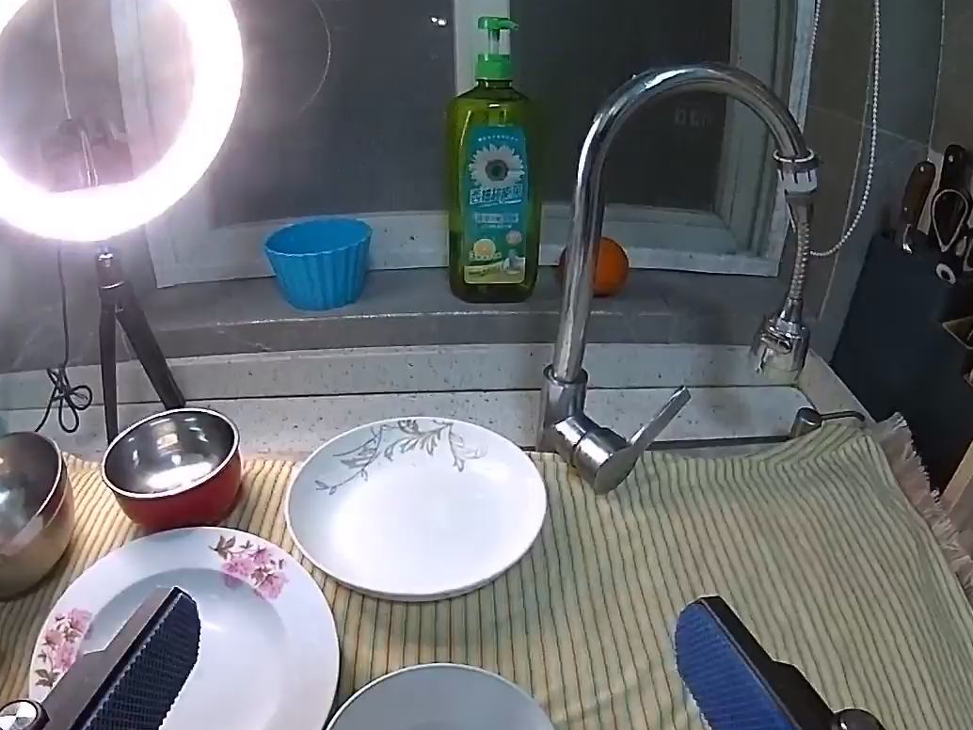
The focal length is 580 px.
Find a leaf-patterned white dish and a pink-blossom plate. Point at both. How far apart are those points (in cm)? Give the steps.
Leaf-patterned white dish: at (415, 509), depth ≈ 42.8 cm
Pink-blossom plate: at (231, 655), depth ≈ 32.6 cm
Difference across the image ≈ 13.8 cm
Depth difference = 42.8 − 32.6 = 10.2 cm
Straight-line distance = √(difference across the image² + depth difference²) = √(13.8² + 10.2²) = 17.2 cm
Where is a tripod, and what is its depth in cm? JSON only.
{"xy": [95, 86], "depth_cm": 45.5}
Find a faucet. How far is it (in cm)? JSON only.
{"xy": [582, 238], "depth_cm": 36.5}
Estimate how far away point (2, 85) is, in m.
0.32
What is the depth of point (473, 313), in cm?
56.6
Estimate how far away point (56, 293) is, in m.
0.53
